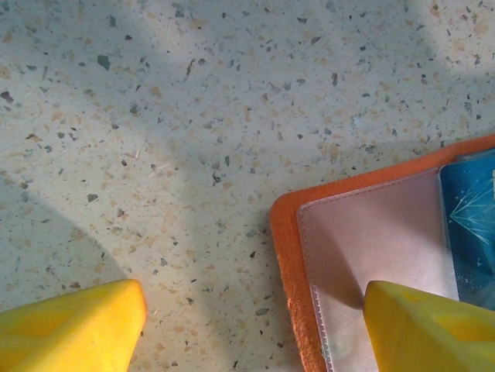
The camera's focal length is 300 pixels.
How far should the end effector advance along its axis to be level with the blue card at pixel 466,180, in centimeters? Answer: 2.8
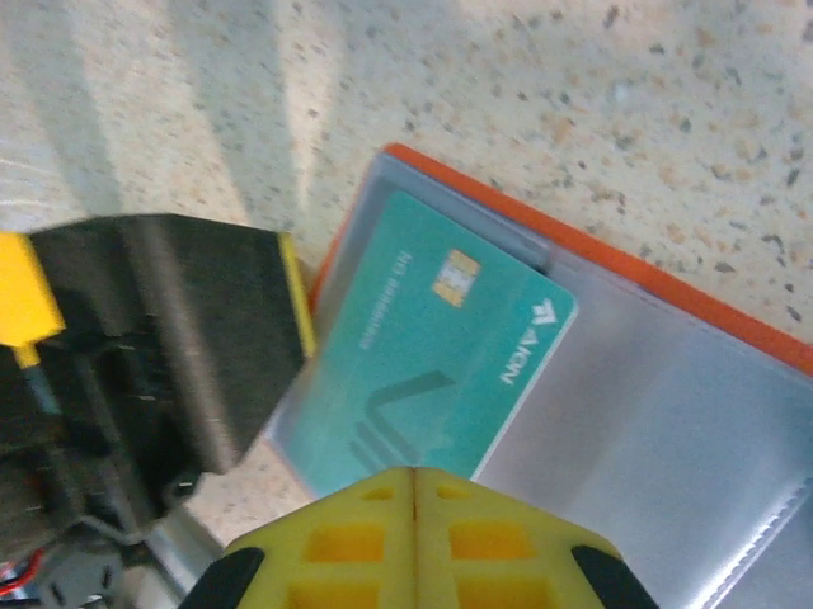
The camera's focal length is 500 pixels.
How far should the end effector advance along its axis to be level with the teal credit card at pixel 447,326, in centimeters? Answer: 3.6
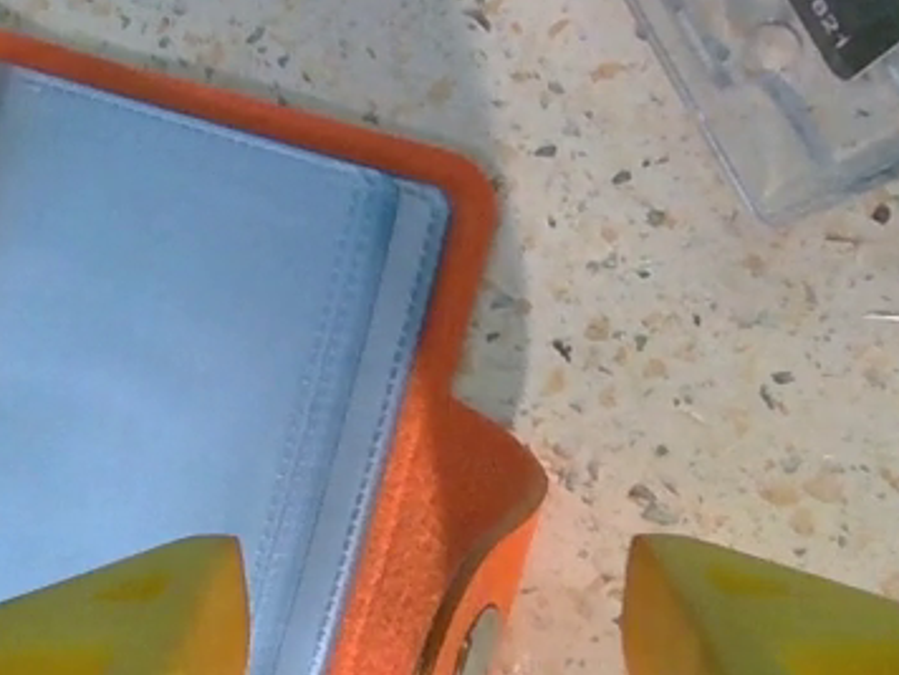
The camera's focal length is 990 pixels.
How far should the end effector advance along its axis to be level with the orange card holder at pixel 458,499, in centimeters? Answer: 2.9
